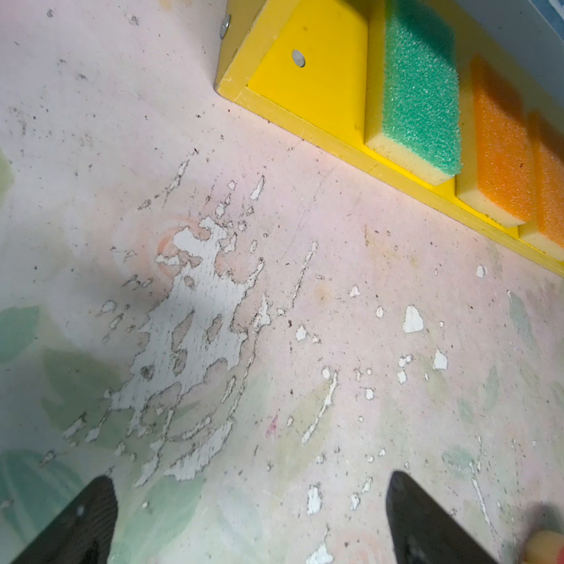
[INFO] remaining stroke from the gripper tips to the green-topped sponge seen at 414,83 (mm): 186
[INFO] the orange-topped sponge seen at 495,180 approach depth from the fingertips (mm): 195
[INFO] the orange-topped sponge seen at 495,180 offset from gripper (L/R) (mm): right 186
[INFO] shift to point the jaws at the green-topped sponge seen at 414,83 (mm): right 109, up 101
